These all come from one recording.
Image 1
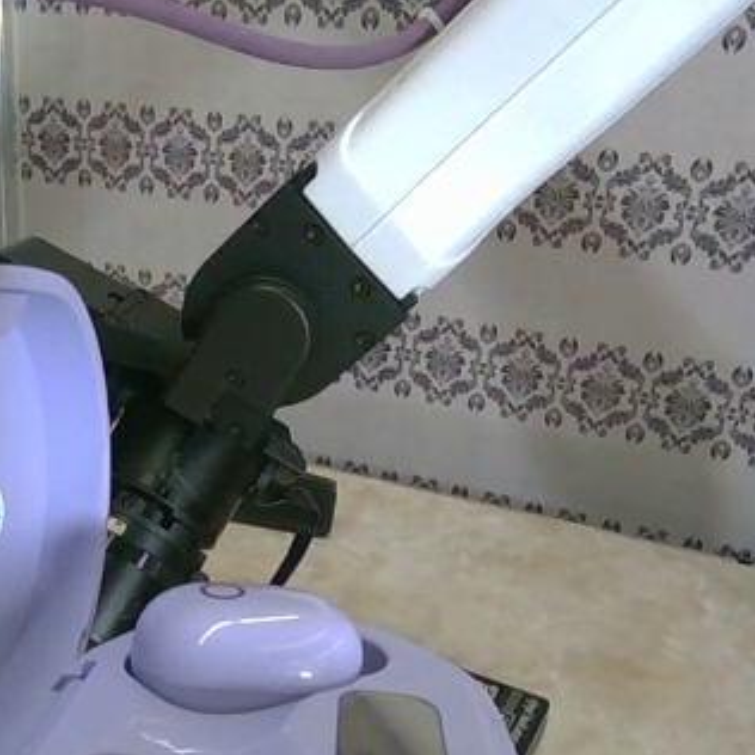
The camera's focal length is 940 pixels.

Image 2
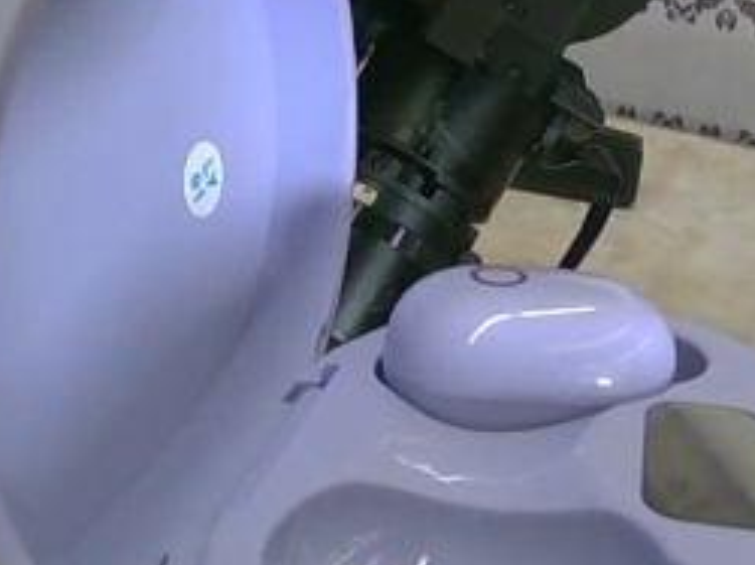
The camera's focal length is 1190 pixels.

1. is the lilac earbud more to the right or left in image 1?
left
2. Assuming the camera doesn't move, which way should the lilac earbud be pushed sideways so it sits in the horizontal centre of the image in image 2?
left
